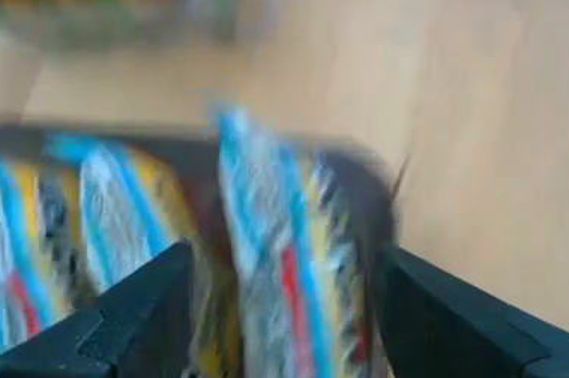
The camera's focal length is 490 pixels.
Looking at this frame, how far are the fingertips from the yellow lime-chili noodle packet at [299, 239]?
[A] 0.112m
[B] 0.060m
B
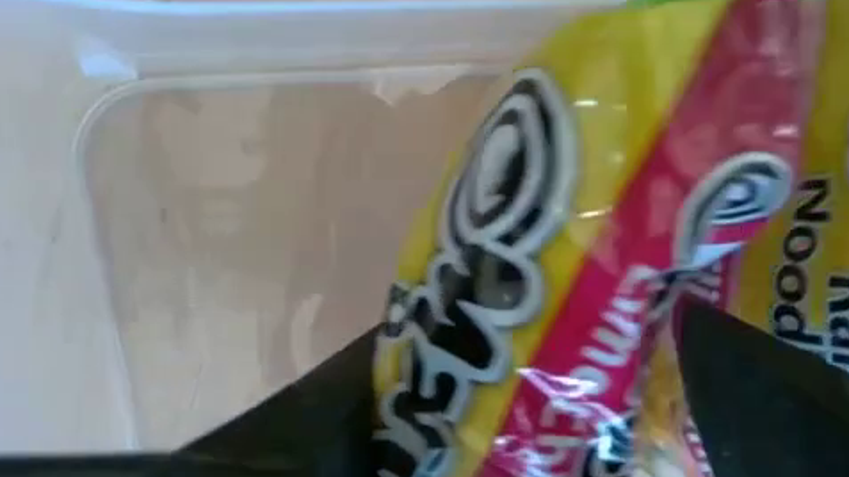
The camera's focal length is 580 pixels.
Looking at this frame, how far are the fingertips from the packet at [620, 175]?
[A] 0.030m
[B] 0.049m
B
